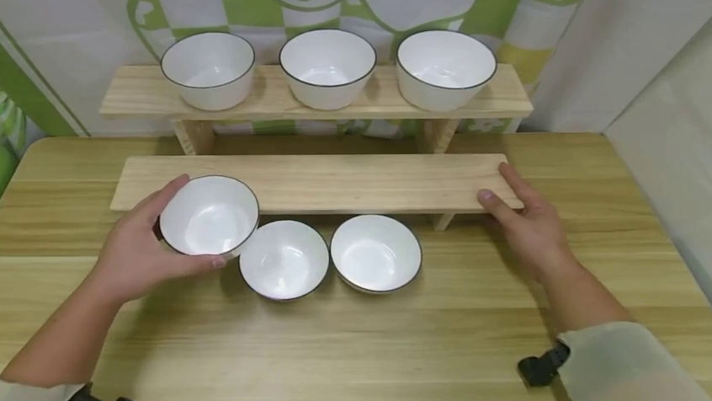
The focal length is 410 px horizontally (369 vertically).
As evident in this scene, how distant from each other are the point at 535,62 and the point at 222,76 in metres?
0.434

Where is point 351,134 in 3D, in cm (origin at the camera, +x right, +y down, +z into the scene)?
(-0.8, -12.7, 70.6)

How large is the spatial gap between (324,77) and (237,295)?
0.338m

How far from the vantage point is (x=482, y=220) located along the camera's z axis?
2.062 ft

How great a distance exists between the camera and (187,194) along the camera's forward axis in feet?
1.537

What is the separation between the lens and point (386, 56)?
1.752 ft

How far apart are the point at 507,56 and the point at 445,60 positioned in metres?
0.119

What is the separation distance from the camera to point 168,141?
0.680 metres

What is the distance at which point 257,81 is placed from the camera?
0.521 meters

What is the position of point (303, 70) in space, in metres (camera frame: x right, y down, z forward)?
(-0.066, -0.180, 0.493)

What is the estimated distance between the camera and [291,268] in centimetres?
55.4

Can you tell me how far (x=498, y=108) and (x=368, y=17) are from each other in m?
0.206

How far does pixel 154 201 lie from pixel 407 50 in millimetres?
367

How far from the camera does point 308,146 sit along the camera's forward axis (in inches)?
26.93

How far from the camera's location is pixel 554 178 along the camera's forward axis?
742mm

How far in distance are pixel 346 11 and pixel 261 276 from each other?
0.391 metres

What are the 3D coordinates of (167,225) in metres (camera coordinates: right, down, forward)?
(-0.227, 0.035, 0.474)

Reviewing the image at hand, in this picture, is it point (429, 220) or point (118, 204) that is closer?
point (118, 204)

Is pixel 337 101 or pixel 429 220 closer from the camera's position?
pixel 337 101

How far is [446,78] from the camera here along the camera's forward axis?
1.688ft
